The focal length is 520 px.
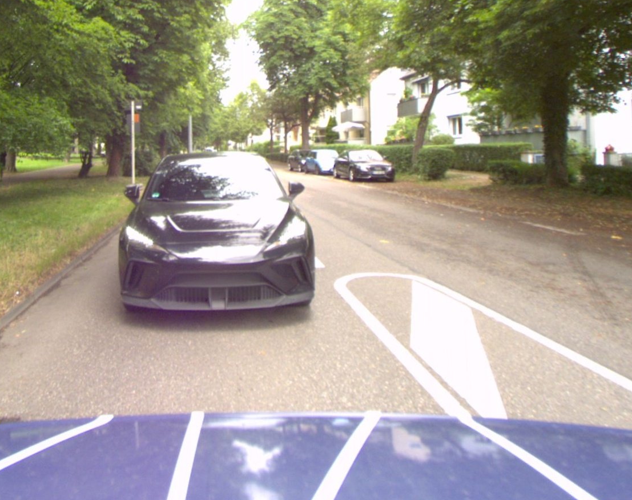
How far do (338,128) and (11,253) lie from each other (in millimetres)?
45123

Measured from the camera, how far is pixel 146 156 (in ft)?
82.3

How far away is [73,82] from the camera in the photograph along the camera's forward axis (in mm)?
11956

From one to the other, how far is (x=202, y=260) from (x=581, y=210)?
11893 mm

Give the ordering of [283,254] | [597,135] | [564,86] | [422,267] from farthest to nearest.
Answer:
[597,135]
[564,86]
[422,267]
[283,254]

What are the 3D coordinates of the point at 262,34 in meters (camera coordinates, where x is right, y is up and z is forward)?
(-3.97, 15.96, 36.94)

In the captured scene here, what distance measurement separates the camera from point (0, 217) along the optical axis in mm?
9999

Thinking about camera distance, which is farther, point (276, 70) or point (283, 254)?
point (276, 70)

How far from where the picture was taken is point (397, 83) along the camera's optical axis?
4793cm

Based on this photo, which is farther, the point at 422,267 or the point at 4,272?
the point at 422,267

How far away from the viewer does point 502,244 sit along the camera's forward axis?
30.7 feet

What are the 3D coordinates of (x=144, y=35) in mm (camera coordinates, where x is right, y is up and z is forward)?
(-5600, 6944, 15458)

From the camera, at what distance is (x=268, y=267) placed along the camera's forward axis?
14.7 feet

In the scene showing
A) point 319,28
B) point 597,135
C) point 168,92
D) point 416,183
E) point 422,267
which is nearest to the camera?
point 422,267

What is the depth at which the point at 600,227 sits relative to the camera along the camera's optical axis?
1138 cm

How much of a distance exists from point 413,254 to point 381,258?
60cm

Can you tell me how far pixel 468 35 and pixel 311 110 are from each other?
27491 mm

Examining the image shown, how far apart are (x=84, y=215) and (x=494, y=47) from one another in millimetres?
9877

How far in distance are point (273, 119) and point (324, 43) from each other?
22.0 metres

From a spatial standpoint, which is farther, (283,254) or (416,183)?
(416,183)

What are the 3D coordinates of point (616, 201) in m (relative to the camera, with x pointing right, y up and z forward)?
(6.79, 1.31, 14.13)

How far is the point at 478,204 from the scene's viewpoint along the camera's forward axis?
15.1m

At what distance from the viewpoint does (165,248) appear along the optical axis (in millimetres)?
4402
